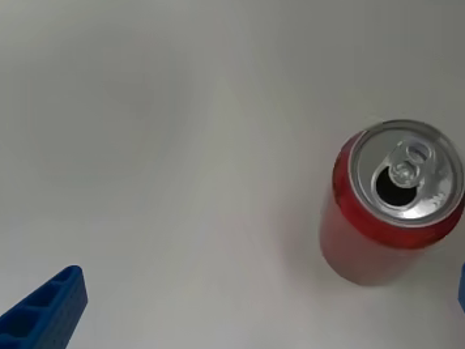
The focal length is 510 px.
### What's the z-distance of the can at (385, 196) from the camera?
roughly 23.8 centimeters

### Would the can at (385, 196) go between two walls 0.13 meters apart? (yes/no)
yes

